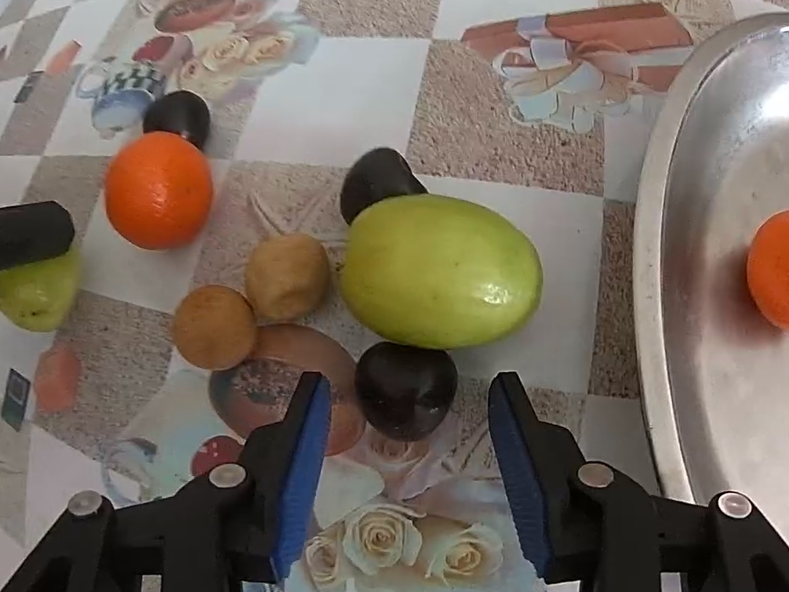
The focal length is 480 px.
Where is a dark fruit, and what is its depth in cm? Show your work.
Position in the image: (405, 386)
Edge pixels: (355, 385), (452, 400)
Apparent span = √((452 − 355)² + (400 − 385)²) = 98 px
Physical span ≈ 2.6 cm
Depth = focal length × physical span / apparent span = 480 × 2.6 / 98 = 12.7 cm
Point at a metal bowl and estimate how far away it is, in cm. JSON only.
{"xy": [775, 135], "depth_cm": 13.6}
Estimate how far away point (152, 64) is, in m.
0.20
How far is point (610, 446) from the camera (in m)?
0.12
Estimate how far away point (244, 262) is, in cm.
15.7
